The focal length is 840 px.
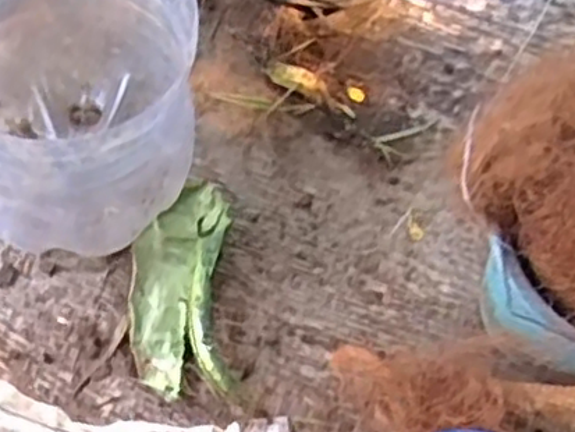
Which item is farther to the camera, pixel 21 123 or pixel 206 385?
pixel 21 123

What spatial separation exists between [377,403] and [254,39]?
1.553ft

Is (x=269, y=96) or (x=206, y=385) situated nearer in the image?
(x=206, y=385)

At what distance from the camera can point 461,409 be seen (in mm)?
742

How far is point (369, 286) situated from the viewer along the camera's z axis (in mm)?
880

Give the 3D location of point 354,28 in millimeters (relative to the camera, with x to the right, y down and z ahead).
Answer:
(77, -223, 1057)

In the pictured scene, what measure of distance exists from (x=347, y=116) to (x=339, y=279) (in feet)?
0.71

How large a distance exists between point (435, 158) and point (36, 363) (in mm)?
496

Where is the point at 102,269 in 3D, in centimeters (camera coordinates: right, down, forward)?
(-19.2, 5.5, 85.1)

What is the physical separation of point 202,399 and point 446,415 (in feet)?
0.74

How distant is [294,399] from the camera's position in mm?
803

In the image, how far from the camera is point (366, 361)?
2.539ft

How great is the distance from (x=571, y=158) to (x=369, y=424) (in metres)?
0.29

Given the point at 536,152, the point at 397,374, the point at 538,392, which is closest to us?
the point at 536,152

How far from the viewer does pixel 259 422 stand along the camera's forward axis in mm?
781

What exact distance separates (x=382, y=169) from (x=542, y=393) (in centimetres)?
28.9

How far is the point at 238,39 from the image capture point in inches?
40.20

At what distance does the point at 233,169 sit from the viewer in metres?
0.94

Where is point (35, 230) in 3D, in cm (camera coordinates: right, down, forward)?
(-23.4, 1.3, 75.8)

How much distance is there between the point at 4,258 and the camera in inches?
33.07

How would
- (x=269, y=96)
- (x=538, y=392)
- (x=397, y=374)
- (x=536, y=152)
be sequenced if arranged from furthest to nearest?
(x=269, y=96), (x=538, y=392), (x=397, y=374), (x=536, y=152)

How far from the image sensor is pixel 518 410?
83.5 cm
